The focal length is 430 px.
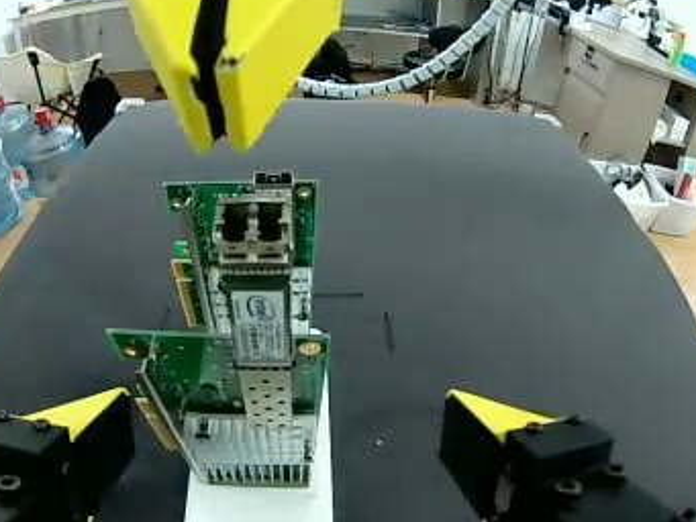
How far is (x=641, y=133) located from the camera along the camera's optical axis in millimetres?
1660

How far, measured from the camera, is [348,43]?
2.491m

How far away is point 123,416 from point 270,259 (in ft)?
0.186

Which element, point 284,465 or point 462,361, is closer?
point 284,465

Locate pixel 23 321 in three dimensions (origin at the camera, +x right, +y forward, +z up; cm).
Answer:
(-25.6, 27.0, -5.3)

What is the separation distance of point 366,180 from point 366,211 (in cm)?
5.5

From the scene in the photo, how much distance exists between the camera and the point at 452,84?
265.0 cm

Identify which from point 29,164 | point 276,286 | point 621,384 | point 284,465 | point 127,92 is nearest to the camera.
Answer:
point 276,286

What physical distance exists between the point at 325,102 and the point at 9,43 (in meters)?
2.497

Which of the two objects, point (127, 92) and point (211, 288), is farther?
point (127, 92)

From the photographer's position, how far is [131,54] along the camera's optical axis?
258.1 cm

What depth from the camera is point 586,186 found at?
1.608 ft

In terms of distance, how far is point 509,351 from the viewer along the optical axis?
11.95 inches

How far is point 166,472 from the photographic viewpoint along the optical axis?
0.213 metres

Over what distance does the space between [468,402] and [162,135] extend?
51.2 cm

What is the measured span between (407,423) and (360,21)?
2.610m

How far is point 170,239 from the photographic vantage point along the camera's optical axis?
0.358 meters

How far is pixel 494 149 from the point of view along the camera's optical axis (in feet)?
1.729

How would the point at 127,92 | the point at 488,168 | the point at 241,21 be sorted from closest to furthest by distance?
the point at 241,21
the point at 488,168
the point at 127,92

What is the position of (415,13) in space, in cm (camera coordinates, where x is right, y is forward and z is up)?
(48.5, 242.1, 157.8)

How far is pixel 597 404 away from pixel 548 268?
0.471ft

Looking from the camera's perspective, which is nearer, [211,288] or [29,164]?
[211,288]

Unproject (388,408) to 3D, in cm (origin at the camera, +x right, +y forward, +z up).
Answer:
(2.8, 26.3, -9.4)
